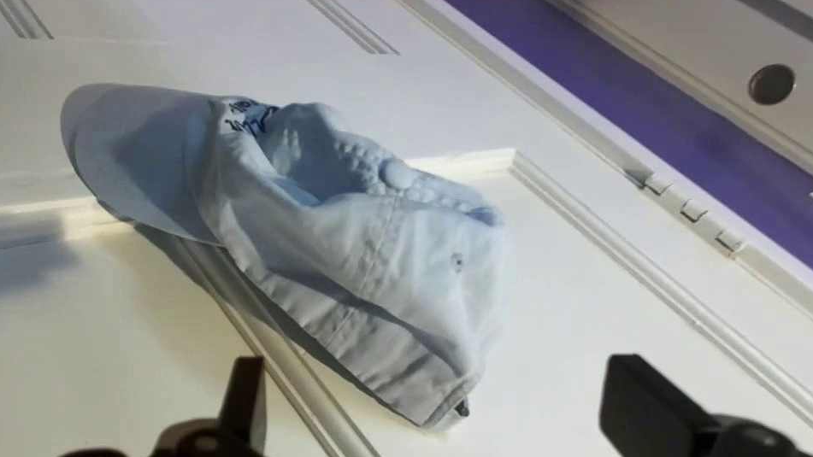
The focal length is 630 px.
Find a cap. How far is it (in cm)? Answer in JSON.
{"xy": [366, 241], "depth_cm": 26.3}
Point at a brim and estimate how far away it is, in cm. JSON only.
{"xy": [138, 128], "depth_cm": 34.6}
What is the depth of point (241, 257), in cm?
30.5
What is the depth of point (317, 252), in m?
0.270
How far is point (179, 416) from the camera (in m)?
0.284
